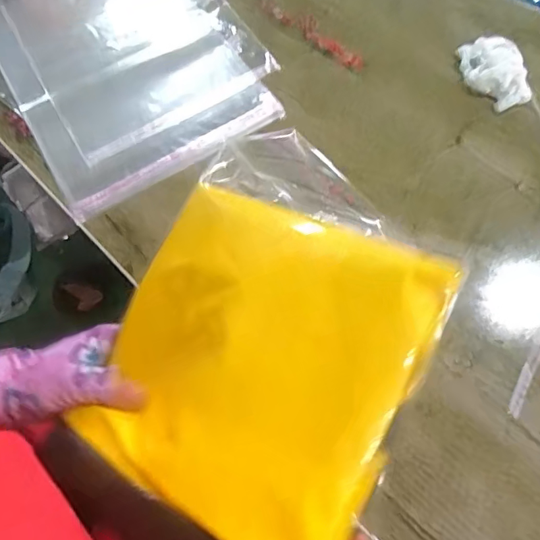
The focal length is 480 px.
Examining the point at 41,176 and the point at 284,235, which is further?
the point at 41,176

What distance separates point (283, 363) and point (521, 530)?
248 millimetres

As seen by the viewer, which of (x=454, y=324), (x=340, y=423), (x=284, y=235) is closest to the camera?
(x=340, y=423)

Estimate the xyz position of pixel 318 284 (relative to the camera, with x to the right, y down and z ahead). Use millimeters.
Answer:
(30, 8, 297)

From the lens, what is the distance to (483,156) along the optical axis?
514mm

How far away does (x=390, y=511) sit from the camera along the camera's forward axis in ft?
1.273

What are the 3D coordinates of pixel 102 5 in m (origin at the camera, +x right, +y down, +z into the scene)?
(-0.232, -0.366, 0.634)

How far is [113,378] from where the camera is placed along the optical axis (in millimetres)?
347

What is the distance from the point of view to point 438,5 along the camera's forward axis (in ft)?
1.988

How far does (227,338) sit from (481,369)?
25.0 centimetres

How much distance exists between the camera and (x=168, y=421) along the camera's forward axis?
0.305 metres

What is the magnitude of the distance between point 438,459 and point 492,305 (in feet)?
0.487

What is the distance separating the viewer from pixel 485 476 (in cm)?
39.5

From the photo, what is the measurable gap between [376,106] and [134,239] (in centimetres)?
31.7

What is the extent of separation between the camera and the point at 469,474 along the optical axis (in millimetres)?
396

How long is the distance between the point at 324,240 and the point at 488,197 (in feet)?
0.912

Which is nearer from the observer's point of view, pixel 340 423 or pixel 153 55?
pixel 340 423

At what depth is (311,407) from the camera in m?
0.278

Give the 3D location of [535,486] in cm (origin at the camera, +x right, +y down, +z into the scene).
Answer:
(20.9, 16.9, 39.0)

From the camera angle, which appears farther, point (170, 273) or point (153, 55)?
point (153, 55)

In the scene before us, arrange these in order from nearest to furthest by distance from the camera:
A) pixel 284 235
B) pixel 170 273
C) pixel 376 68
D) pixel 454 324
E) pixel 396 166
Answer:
pixel 284 235
pixel 170 273
pixel 454 324
pixel 396 166
pixel 376 68

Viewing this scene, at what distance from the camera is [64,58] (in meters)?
0.616

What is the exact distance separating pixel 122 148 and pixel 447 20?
0.442 metres
